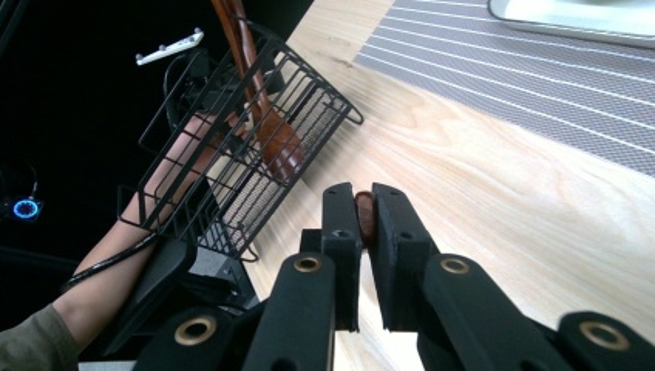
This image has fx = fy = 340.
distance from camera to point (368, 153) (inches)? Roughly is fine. 13
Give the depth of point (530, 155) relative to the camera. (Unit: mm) 223
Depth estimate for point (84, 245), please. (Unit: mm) 1155
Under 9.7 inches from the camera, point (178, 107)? No
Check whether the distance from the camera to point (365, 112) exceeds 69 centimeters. No
